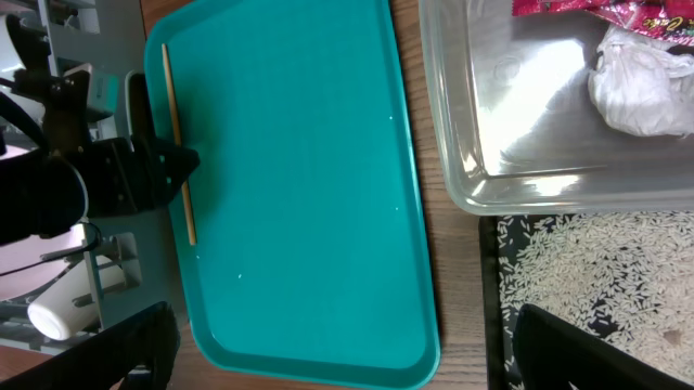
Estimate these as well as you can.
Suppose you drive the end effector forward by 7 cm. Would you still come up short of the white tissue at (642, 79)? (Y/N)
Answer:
Y
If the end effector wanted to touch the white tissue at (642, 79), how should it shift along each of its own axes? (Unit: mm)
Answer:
right 175 mm, up 47 mm, forward 144 mm
